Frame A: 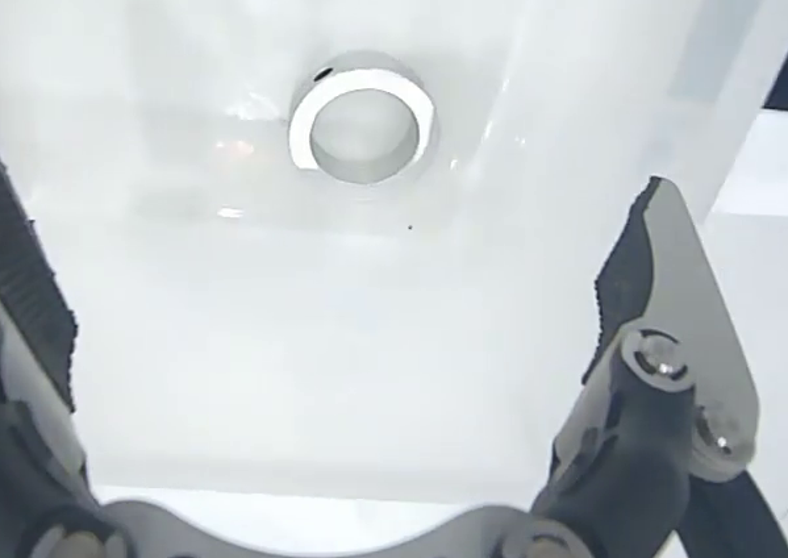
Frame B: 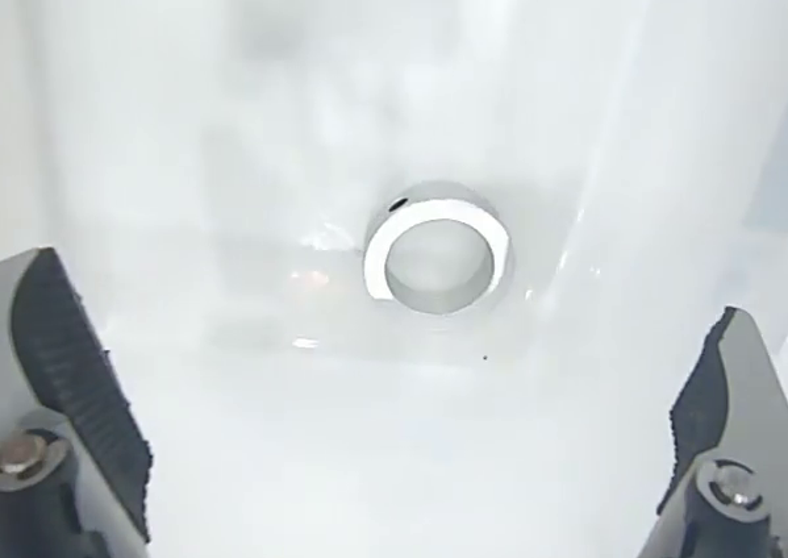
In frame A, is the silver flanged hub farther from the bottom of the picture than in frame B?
Yes.
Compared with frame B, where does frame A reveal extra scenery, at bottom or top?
Bottom.
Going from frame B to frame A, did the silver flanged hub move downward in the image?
No.
